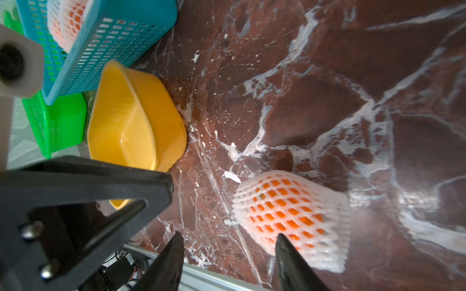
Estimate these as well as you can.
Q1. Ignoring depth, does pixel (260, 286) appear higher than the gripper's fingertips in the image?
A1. No.

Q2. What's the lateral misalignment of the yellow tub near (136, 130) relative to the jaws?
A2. 0.187 m left.

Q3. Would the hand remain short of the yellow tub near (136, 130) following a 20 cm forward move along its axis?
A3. Yes.

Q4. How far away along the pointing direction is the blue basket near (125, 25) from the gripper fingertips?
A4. 0.161 m.

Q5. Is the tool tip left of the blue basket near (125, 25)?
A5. No.

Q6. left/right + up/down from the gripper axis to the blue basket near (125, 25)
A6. 0.119 m left; 0.119 m up.

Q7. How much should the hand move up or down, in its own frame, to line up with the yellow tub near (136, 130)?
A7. 0.034 m down.

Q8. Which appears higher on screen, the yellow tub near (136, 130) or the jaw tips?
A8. The yellow tub near (136, 130).

